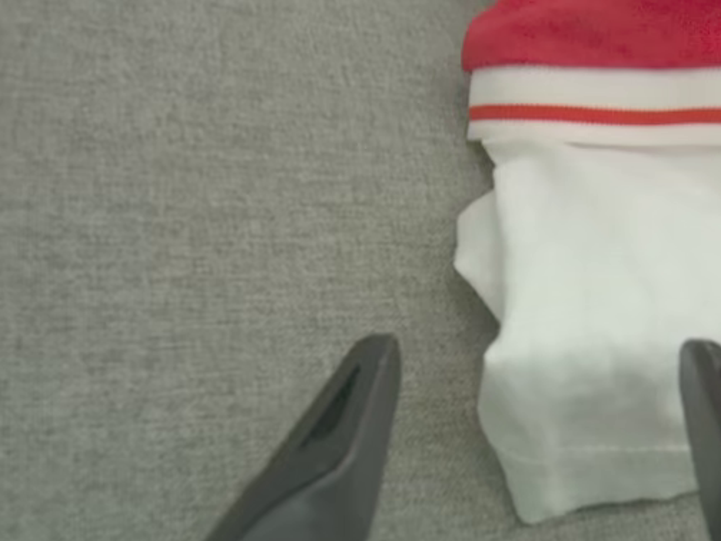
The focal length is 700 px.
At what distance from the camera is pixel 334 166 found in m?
0.16

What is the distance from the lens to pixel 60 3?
0.557 feet

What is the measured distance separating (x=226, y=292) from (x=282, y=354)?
1.6 centimetres

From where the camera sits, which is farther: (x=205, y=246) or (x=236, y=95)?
(x=236, y=95)

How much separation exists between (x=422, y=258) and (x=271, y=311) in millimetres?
34

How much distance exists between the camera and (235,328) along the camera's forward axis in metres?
0.13

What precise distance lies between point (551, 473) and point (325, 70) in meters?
0.11

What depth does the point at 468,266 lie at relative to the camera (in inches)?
5.25

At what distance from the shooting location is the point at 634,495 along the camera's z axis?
12.3 cm

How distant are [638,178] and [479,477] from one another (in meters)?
0.07

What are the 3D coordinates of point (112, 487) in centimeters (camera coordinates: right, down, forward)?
(-3.7, 3.3, 11.4)

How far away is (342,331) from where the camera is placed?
0.14 metres

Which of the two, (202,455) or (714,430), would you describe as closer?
(714,430)

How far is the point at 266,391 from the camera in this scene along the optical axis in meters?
0.13

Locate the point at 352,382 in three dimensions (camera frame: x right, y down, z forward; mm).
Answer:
(-1, 15, 94)

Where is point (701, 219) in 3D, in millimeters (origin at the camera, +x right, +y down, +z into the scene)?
(64, -10, 123)

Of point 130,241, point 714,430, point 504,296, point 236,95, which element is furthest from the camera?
point 236,95

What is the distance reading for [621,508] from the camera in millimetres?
127

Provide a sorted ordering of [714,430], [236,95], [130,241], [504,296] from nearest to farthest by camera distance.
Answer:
1. [714,430]
2. [504,296]
3. [130,241]
4. [236,95]

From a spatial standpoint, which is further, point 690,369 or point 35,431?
point 35,431

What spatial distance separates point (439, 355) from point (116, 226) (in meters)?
0.06

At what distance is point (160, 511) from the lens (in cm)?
11.4

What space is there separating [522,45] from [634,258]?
0.06 m
